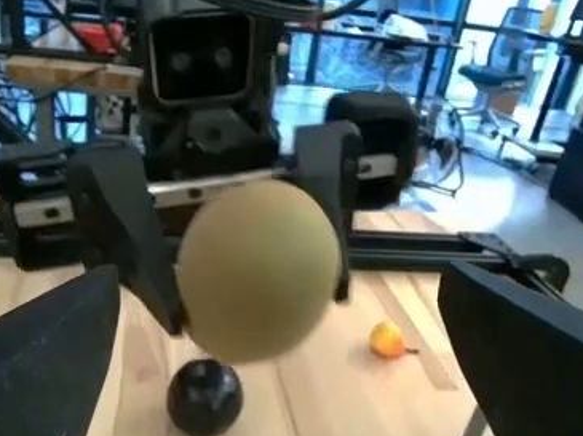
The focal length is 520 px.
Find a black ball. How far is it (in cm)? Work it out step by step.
Pixel: (205, 388)
Opposite edges: (168, 399), (241, 399)
Apparent span = 241 - 168 = 73 px
True span ≈ 5.5 cm
Distance = focal length * true span / apparent span = 520 * 5.5 / 73 = 39.2 cm
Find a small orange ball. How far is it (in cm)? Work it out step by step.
Pixel: (390, 348)
Opposite edges: (379, 323), (393, 359)
Apparent span = sqrt((393 - 379)^2 + (359 - 323)^2) = 39 px
True span ≈ 3.6 cm
Distance = focal length * true span / apparent span = 520 * 3.6 / 39 = 48.0 cm
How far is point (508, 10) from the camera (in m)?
4.632
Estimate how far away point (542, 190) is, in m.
3.545
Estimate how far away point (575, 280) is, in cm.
244.1
